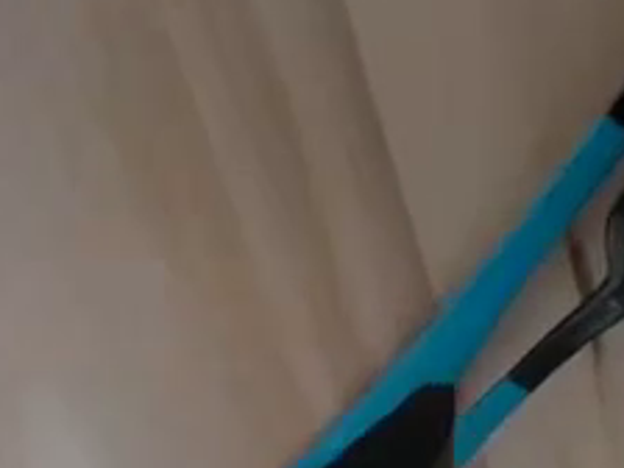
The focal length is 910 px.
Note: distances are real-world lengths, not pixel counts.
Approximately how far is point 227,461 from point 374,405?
3.0 centimetres

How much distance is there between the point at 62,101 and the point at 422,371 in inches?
2.49

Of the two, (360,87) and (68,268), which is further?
(68,268)

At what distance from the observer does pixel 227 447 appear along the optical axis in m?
0.15

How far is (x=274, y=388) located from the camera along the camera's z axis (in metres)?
0.14

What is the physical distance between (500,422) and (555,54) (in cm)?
5.6

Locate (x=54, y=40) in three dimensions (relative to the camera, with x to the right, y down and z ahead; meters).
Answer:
(-0.034, -0.026, 0.131)

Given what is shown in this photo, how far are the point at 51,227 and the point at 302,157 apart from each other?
42 millimetres

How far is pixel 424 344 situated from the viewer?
0.429 ft

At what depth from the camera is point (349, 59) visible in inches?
4.67

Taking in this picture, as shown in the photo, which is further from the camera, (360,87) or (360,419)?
(360,419)

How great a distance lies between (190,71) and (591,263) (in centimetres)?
6.0

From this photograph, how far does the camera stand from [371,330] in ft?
0.44

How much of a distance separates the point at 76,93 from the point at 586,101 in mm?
70

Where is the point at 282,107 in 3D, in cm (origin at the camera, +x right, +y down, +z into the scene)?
(-0.3, -1.7, 12.4)

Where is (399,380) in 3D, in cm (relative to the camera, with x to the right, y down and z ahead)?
(1.3, 2.2, 13.5)

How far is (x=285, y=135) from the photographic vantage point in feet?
0.41

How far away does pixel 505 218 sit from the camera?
0.12m

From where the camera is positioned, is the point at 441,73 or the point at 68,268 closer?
the point at 441,73

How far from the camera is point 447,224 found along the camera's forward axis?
0.12 metres

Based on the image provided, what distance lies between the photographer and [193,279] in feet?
0.46
